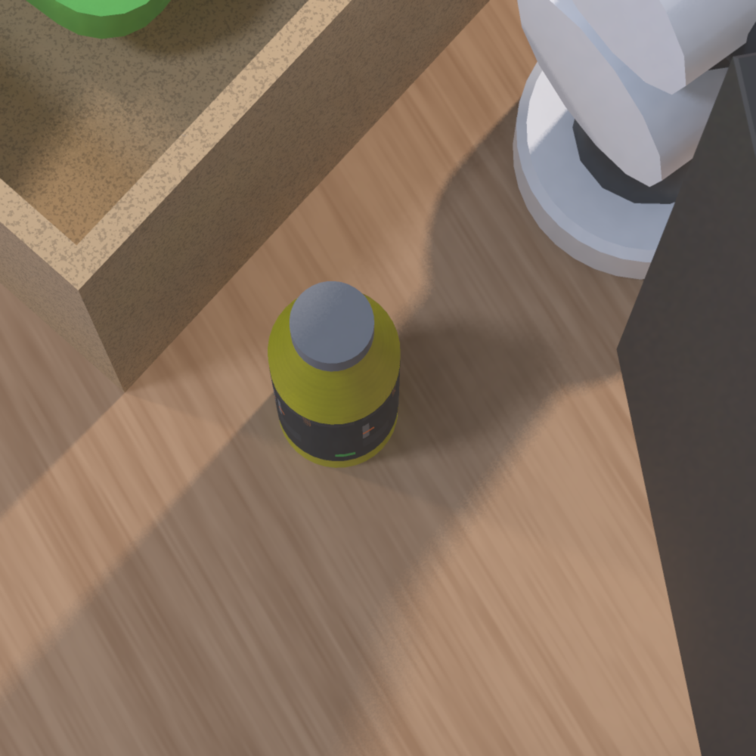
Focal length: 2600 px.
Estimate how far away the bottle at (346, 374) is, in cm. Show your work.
True size ~ 4.7 cm
Endpoints: (271, 374), (399, 374)
Size in the image = 399 - 271 = 128 px
Distance = focal length * true size / size in the image = 2600 * 4.7 / 128 = 95.5 cm
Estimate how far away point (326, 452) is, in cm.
102.9
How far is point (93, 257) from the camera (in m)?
0.904
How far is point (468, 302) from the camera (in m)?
1.076
